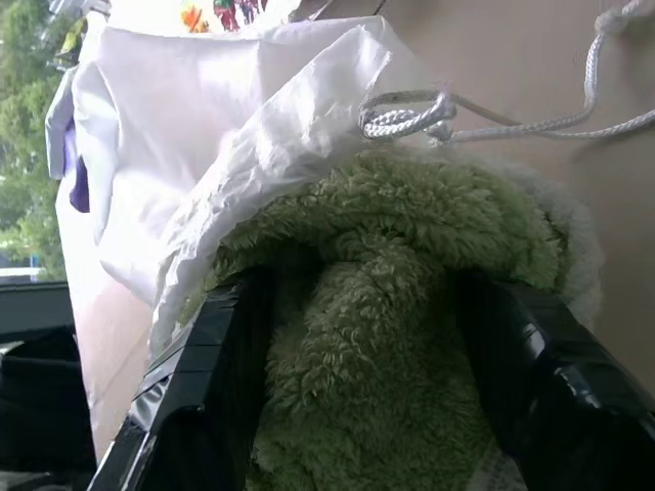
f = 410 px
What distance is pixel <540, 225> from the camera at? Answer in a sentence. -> I'd estimate 84 millimeters.
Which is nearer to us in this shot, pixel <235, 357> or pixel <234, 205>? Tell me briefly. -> Closer: pixel <235, 357>
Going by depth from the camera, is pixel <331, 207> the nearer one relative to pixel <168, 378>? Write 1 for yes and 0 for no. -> 0
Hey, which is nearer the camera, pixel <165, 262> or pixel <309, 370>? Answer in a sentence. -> Pixel <309, 370> is nearer.
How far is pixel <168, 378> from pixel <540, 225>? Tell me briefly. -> roughly 77 millimeters
